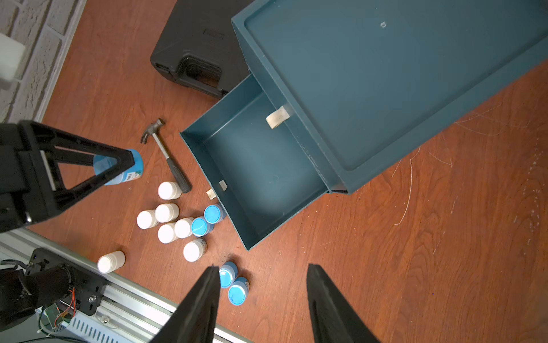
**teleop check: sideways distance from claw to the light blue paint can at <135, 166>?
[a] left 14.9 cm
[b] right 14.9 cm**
a

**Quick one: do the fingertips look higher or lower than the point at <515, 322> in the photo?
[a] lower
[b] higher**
b

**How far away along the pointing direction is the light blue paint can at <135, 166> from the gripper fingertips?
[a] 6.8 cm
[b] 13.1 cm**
b

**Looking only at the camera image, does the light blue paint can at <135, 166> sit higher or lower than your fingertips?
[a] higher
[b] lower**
a

